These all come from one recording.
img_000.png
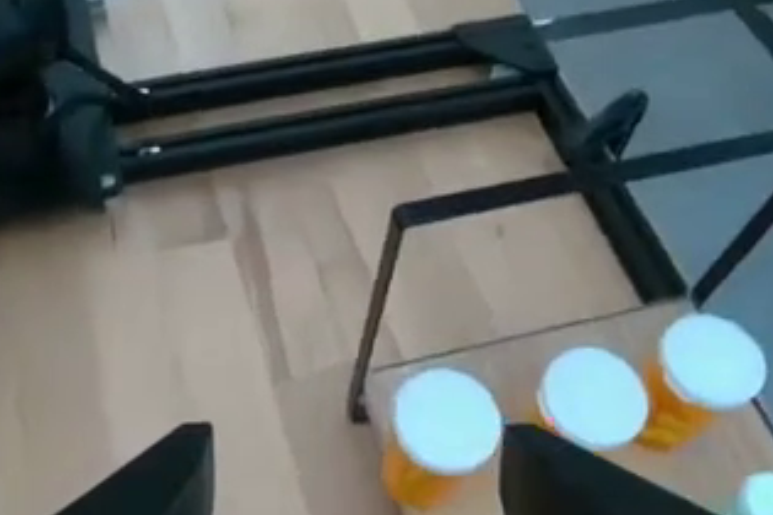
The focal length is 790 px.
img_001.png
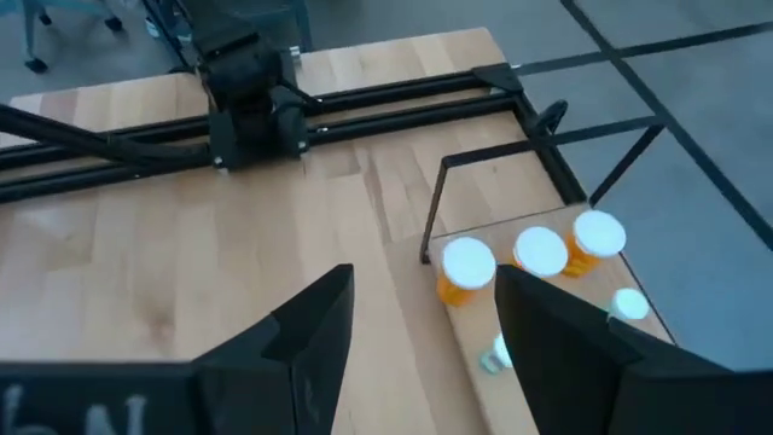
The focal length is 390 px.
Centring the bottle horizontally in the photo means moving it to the left.
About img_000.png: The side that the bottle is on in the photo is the right.
